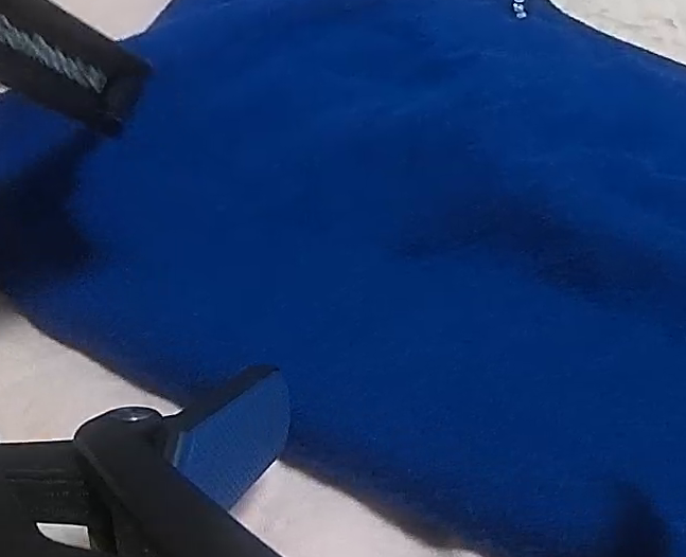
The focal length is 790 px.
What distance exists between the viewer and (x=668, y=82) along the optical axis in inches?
12.73

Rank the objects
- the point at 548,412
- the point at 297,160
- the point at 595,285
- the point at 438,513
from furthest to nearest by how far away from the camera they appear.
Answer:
the point at 297,160 > the point at 595,285 > the point at 548,412 > the point at 438,513

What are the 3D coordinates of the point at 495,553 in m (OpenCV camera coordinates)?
(0.031, 0.061, 0.165)

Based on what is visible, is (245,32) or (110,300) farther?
(245,32)

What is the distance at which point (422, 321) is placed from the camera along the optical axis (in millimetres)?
213

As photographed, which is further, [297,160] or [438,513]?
[297,160]

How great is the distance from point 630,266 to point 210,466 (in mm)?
148

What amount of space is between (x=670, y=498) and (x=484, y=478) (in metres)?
0.045

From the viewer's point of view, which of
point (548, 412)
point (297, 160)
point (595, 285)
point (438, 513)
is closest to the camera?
point (438, 513)

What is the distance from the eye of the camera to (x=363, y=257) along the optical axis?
0.751ft

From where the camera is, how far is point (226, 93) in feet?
0.891

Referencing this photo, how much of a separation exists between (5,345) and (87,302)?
0.086 ft

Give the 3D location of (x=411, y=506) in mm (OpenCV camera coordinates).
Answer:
(14, 51, 172)

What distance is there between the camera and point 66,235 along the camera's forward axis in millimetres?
222

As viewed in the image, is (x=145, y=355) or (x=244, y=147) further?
(x=244, y=147)

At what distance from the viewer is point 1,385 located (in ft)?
0.619

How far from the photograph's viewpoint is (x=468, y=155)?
0.799 ft

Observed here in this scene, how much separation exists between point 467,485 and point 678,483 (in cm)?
5.2

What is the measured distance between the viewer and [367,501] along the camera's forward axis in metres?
0.176

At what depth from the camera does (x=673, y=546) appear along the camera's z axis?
0.160 metres

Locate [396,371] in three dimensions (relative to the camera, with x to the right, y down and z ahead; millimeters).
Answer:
(13, 24, 200)

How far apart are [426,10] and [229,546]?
0.299m

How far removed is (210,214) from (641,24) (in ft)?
0.886
